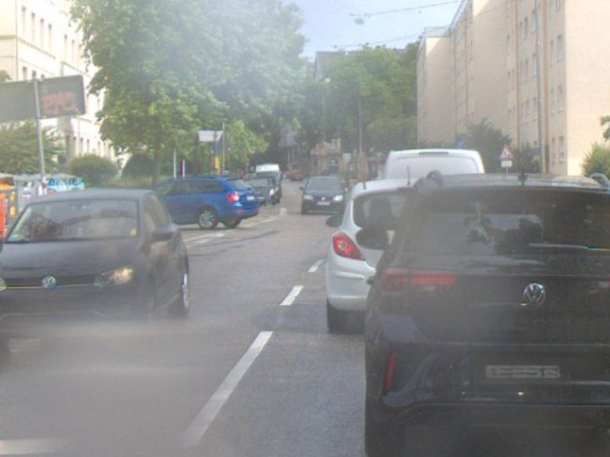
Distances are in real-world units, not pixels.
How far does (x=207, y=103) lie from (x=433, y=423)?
57810mm

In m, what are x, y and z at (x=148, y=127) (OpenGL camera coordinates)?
(-6.59, 4.05, -65.02)

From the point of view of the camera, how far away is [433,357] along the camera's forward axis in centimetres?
792

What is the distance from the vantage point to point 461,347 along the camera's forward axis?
7.84 m

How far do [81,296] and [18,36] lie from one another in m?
65.1

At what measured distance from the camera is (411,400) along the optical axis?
7.89 metres

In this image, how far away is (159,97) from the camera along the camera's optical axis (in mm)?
64270

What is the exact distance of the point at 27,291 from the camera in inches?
582

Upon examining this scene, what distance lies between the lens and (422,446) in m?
7.91

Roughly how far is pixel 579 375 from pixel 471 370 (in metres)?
0.56

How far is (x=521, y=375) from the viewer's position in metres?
7.83

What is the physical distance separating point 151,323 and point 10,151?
49952 mm

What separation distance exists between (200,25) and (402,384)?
56346 mm

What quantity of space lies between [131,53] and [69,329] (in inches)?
2017

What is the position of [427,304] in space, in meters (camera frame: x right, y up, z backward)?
(0.64, -0.38, -7.92)

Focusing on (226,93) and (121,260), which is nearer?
(121,260)

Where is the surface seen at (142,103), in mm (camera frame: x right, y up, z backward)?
(-6857, 5066, -65213)

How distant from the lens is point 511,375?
7.83 meters

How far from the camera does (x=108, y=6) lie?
66146mm
